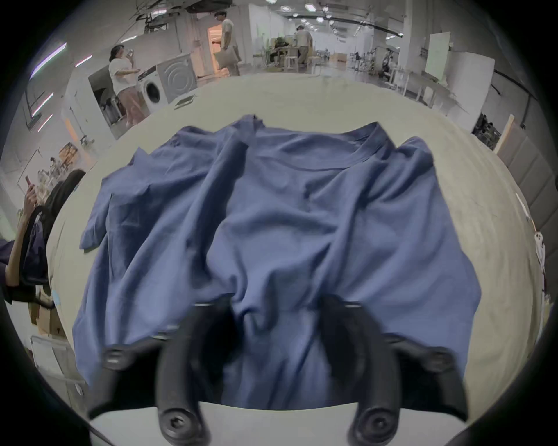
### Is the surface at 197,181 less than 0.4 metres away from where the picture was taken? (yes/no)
yes

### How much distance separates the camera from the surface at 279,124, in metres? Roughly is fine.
roughly 0.23 metres

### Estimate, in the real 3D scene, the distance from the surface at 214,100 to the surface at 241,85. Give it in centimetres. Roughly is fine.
roughly 18 centimetres

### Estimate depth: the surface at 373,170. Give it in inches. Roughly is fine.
roughly 7 inches

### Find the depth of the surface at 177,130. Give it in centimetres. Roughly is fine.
roughly 27 centimetres

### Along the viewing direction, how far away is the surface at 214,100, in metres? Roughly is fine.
roughly 0.36 metres

